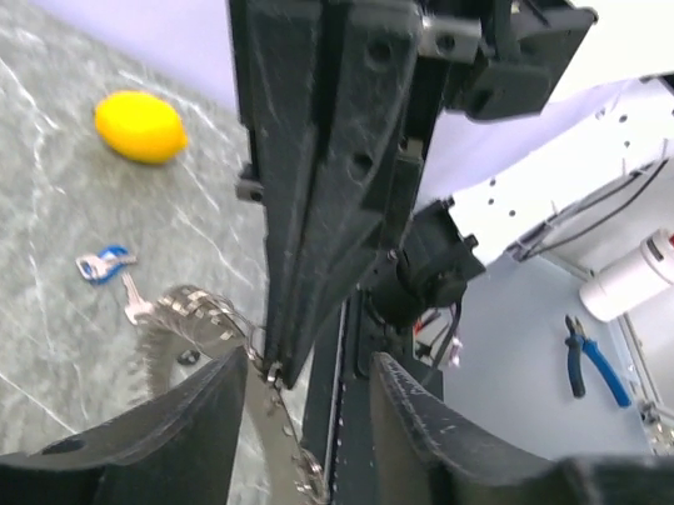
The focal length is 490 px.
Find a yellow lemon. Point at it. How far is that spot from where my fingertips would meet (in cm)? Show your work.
Where the fingertips would meet: pixel (306, 361), depth ≈ 14.9 cm
Yellow lemon: pixel (136, 124), depth ≈ 48.4 cm
Ahead = object depth - fingertip depth = 48.4 - 14.9 = 33.5 cm
Right of the fingertips ≈ -18.2 cm
Down from the fingertips ≈ -19.5 cm
Total distance = √(ahead² + right² + down²) = √(33.5² + (-18.2)² + (-19.5)²) = 42.8 cm
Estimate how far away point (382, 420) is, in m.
0.114
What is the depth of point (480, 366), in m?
0.602
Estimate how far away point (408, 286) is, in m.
0.508
